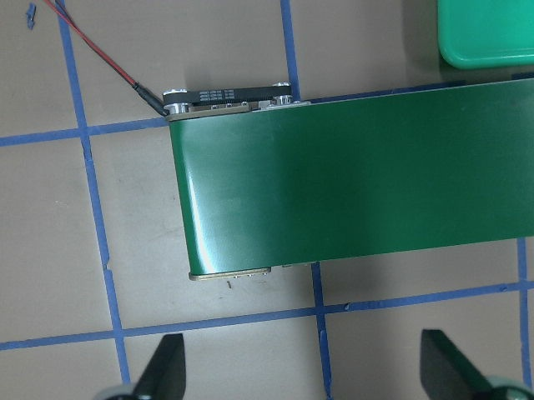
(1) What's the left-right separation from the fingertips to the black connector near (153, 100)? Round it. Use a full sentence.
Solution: In the left-right direction, the black connector near (153, 100) is displaced from the claw by 6 in to the left.
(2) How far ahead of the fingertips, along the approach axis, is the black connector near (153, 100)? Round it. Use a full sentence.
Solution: The along-axis distance from the fingertips to the black connector near (153, 100) works out to 11 in.
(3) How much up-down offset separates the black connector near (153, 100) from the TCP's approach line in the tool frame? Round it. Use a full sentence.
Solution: In the end effector frame, the vertical misalignment between the approach axis and the black connector near (153, 100) is 5 in up.
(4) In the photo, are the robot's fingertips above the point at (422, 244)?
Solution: No.
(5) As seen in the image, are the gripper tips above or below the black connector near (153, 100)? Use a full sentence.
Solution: In the image, the gripper tips are below the black connector near (153, 100).
